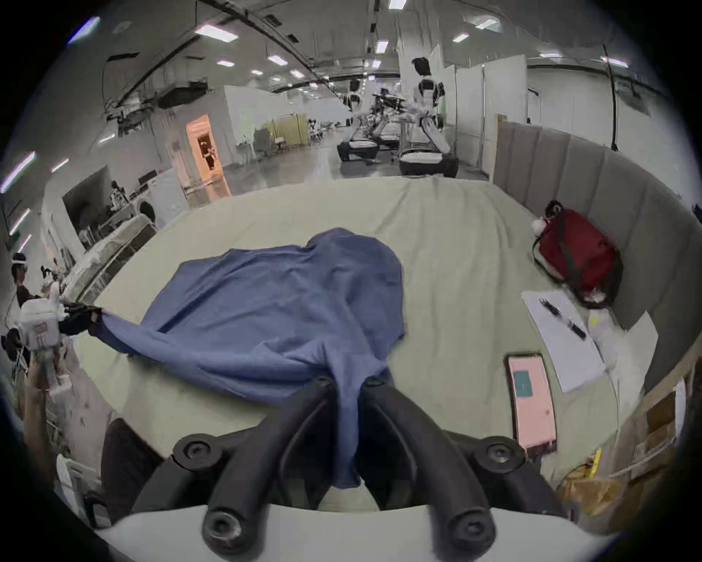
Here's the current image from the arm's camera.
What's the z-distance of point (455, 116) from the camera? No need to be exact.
2721 mm
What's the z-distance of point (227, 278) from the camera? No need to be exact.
437 mm
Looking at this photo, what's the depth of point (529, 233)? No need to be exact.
477 mm
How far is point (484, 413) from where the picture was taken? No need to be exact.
200 mm
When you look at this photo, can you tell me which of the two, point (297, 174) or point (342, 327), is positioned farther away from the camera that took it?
point (297, 174)
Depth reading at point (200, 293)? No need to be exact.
408 mm
